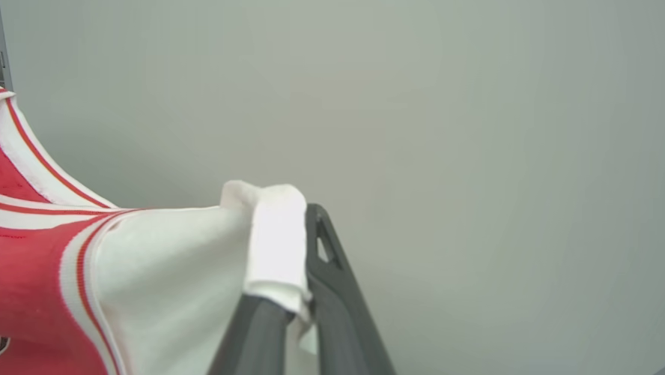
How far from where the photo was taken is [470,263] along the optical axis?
0.52 meters

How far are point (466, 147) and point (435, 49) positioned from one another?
118 millimetres

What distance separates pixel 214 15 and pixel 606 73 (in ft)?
1.48

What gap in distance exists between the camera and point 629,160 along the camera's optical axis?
40.7 centimetres

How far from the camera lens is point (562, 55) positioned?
38.5cm

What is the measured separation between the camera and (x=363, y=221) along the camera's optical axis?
54.0cm

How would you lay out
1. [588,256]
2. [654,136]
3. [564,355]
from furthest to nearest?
[564,355] > [588,256] > [654,136]

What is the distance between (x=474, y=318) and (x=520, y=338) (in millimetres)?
65

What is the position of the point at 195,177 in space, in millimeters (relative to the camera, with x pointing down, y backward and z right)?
(-17, -613, -236)

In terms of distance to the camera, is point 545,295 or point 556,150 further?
point 545,295

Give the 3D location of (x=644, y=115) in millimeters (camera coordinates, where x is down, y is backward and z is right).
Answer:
(-71, -386, 303)

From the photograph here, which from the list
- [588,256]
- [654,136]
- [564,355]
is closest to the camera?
[654,136]

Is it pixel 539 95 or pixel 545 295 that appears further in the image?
pixel 545 295

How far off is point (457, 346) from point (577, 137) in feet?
1.13

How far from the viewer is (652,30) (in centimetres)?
35.6

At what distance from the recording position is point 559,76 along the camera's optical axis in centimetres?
39.3

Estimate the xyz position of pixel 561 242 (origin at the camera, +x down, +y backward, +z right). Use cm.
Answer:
(6.5, -46.7, 26.8)

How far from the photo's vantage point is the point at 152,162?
632mm

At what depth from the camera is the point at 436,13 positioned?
1.315 feet

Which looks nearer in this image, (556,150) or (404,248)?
(556,150)

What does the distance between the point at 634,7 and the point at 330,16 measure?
0.952 ft

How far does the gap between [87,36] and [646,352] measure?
0.92 metres

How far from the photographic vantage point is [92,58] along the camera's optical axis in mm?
577
